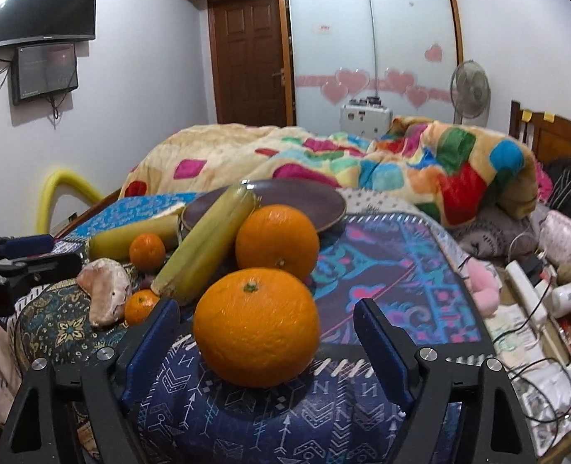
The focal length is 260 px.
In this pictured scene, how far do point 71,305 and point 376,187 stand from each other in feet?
1.947

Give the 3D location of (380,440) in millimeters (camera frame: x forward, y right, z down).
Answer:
(89, 50, 103)

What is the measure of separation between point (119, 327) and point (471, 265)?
0.583 m

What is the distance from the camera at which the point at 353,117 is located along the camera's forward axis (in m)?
1.589

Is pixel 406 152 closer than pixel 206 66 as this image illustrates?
Yes

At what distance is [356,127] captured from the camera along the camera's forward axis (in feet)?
5.266

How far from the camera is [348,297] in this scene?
18.5 cm

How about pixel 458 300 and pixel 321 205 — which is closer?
pixel 458 300

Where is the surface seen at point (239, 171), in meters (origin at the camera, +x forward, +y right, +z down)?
(0.613, -0.112, -0.148)

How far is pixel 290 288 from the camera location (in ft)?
0.393

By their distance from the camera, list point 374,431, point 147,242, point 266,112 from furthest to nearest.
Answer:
point 266,112, point 147,242, point 374,431

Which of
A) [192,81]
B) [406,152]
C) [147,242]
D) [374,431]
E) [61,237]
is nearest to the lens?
[374,431]

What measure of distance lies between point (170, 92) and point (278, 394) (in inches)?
92.73

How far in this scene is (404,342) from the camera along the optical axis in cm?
7.6

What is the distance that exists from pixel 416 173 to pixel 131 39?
1960 mm

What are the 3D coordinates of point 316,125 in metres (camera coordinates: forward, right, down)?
(1.982, 0.267, -0.872)

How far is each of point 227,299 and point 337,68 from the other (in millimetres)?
2138

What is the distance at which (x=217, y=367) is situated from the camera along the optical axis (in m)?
0.103

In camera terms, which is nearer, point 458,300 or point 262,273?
point 262,273

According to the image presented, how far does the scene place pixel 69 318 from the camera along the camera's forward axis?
149mm

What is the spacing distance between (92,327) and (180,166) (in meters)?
0.602

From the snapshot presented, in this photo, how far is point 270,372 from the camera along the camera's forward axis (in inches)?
3.90

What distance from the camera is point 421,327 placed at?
15.1cm
